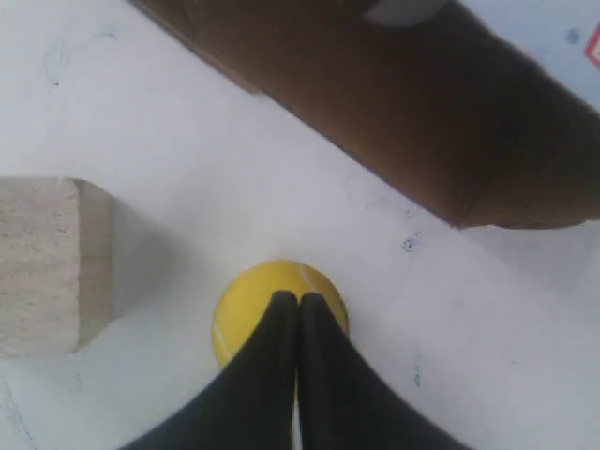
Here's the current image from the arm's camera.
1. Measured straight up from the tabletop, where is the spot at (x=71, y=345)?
Approx. 2.3in
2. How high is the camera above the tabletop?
Approx. 9.1in
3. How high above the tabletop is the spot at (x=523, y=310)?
Approx. 0.0in
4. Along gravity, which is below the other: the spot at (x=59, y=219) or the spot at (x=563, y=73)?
The spot at (x=59, y=219)
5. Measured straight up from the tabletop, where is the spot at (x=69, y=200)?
Approx. 2.3in
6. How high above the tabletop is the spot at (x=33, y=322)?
Approx. 2.4in
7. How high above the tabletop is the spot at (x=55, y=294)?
Approx. 2.4in
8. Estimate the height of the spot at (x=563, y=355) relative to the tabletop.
Approx. 0.0in
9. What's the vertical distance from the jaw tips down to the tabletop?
Approx. 4.4in
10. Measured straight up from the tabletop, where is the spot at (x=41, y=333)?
Approx. 2.4in
